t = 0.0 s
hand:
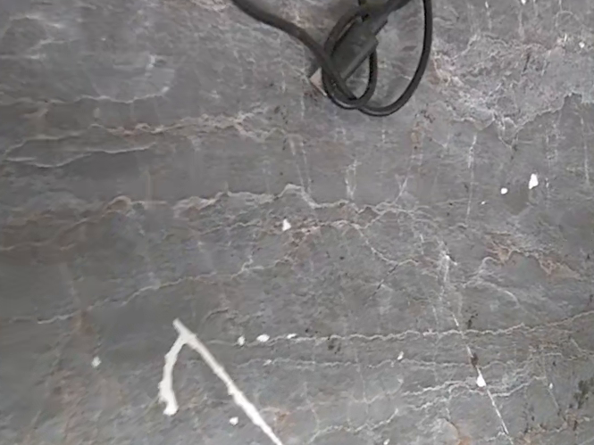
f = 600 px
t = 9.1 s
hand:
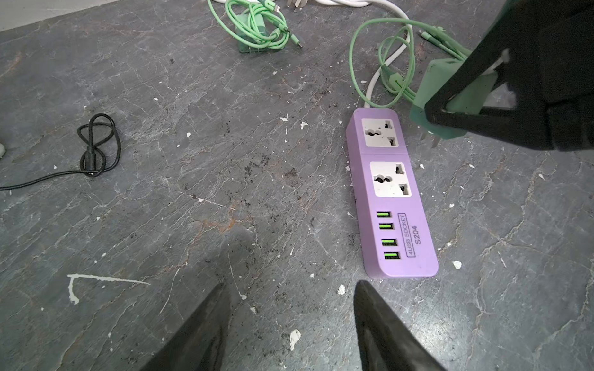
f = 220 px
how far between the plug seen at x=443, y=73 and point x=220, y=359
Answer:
0.207 metres
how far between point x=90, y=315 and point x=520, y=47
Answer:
0.320 metres
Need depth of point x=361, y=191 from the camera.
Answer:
0.206 metres
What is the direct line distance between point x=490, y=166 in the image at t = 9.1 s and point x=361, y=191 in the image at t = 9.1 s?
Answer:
0.169 metres
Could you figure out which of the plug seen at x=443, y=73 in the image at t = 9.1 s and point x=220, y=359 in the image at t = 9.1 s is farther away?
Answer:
the plug seen at x=443, y=73 in the image at t = 9.1 s
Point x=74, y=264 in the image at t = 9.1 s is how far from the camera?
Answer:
0.185 metres
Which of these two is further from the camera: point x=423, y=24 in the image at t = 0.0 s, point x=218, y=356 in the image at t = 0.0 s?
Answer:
point x=423, y=24 in the image at t = 0.0 s
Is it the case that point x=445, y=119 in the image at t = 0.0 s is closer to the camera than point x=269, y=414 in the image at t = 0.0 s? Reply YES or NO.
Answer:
NO
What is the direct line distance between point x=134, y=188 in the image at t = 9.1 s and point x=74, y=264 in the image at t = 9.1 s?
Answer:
0.073 metres
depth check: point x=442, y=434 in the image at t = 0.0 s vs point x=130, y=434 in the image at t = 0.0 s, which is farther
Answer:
point x=442, y=434 in the image at t = 0.0 s
